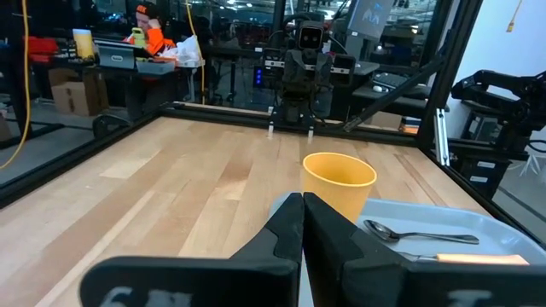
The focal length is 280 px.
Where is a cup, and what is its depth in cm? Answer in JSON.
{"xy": [330, 166], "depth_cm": 34.1}
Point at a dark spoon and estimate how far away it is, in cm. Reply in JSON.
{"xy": [378, 228], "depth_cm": 37.0}
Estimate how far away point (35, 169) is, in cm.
40.1
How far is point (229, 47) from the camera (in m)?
3.210
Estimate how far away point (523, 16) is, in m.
2.366
